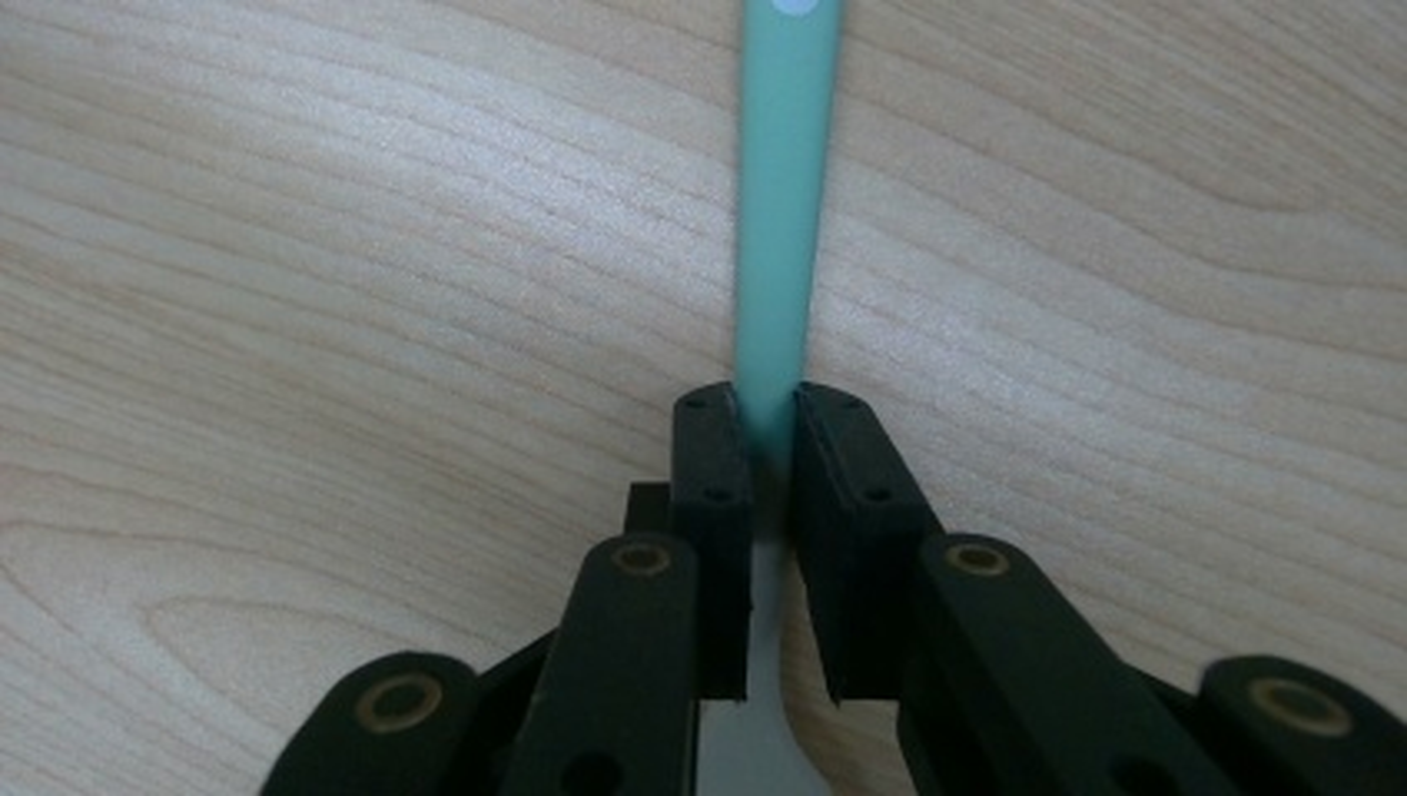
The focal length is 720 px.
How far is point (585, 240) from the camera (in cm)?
11.1
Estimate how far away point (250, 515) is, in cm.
11.2
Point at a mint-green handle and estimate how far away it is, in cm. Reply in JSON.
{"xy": [774, 306], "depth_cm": 10.4}
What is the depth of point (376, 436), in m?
0.112
